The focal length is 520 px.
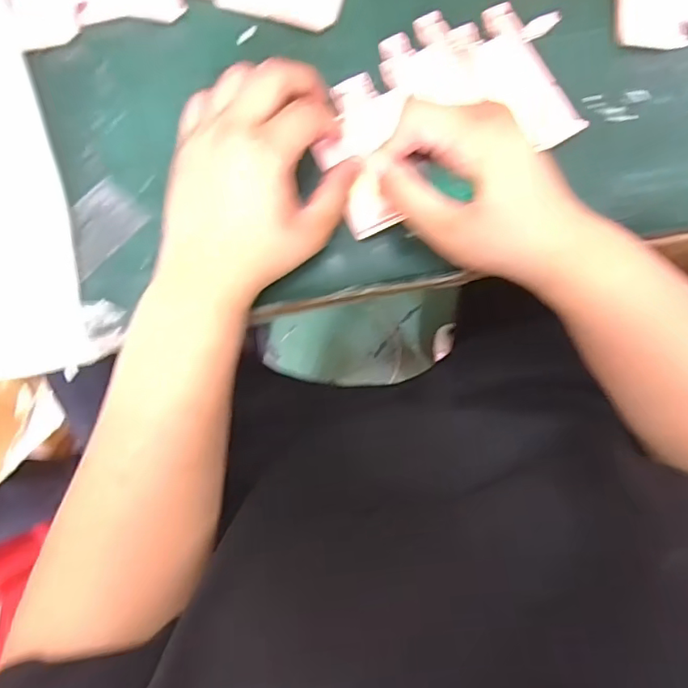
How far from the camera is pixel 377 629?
22.4 cm

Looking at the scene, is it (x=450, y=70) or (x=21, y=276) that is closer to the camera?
(x=450, y=70)

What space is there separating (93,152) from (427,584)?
0.35m

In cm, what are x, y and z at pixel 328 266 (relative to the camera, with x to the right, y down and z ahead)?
(-1.0, -5.6, 37.1)

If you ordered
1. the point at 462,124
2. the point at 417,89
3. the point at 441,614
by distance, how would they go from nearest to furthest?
the point at 441,614, the point at 462,124, the point at 417,89

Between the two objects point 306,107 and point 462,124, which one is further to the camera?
point 306,107

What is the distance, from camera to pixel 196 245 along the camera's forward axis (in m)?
0.33

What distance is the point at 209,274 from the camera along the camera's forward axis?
323mm

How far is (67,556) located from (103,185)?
24.1 centimetres

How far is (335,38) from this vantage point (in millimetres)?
367

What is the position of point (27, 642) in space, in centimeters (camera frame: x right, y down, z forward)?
(-17.7, 16.7, 30.6)

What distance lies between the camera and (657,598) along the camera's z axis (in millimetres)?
210

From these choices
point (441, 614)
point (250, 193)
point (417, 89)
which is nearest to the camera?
point (441, 614)

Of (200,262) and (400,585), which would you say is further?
(200,262)

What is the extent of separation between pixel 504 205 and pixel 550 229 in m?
0.03

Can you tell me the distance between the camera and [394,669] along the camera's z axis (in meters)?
0.21

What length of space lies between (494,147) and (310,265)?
14.9cm

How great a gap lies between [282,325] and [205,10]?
0.75 m

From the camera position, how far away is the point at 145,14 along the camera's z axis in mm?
370

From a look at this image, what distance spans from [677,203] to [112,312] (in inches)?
15.70

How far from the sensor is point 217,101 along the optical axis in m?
0.32

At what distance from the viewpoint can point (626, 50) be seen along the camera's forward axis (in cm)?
36.1

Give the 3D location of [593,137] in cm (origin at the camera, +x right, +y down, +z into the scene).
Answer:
(17.7, -14.6, 36.0)
